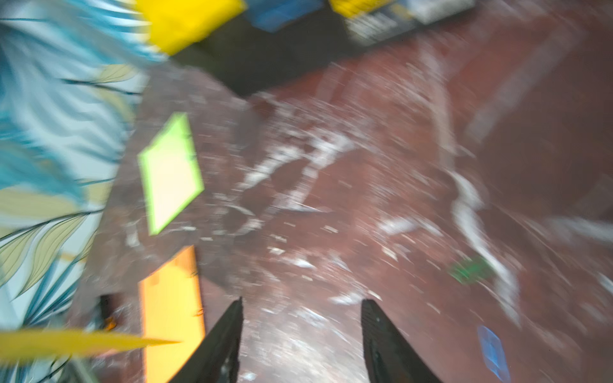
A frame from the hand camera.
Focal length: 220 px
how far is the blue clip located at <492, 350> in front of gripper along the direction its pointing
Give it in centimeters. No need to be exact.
3 centimeters
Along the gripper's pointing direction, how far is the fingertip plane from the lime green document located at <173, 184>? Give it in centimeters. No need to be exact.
33 centimeters
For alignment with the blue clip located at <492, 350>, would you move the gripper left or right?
right
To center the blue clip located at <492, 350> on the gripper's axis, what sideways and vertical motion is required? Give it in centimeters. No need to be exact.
14 centimeters right; 9 centimeters down
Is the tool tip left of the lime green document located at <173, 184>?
no
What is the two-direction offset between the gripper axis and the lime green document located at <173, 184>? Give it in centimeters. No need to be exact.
26 centimeters left; 10 centimeters down
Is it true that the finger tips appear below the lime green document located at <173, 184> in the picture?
yes
